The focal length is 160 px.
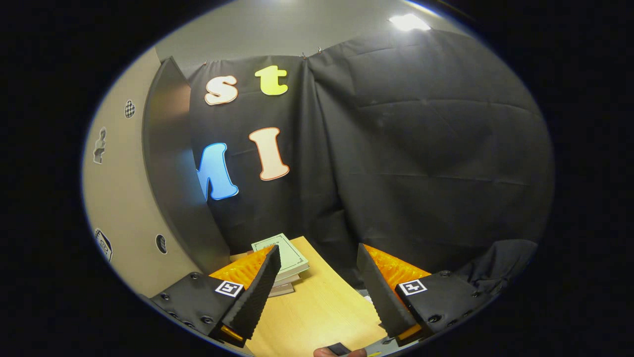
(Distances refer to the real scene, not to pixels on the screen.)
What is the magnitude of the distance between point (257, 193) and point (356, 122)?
0.644m

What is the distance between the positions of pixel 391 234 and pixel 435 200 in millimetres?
305

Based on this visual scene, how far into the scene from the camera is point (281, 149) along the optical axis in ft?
2.707

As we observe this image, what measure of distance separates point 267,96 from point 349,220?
0.940 m

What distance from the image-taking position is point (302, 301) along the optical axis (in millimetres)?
405

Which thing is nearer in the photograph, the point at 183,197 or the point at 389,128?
the point at 183,197

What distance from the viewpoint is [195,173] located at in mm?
445

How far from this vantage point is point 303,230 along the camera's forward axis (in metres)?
0.967

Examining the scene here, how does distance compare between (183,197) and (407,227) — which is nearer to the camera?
(183,197)

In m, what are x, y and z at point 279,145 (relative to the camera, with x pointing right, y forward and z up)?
(-0.210, 0.817, 0.228)

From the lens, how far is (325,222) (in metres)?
0.960

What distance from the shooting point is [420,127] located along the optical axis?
1.716ft

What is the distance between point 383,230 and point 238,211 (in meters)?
0.760

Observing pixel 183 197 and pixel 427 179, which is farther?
pixel 427 179

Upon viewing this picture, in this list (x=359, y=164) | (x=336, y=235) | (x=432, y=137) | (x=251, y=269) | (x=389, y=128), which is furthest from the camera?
(x=336, y=235)

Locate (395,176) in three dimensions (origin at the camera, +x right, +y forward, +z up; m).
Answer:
(0.347, 0.655, 0.031)

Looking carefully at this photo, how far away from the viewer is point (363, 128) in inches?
27.35

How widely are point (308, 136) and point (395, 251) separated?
0.871 meters

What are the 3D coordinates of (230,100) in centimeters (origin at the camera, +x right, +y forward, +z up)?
(-46.7, 64.4, 49.1)

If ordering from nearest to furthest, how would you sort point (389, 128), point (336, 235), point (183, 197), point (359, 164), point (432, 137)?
point (183, 197) → point (432, 137) → point (389, 128) → point (359, 164) → point (336, 235)

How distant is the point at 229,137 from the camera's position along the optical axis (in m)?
0.675

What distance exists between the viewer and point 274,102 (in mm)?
782

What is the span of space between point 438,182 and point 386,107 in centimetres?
43.3
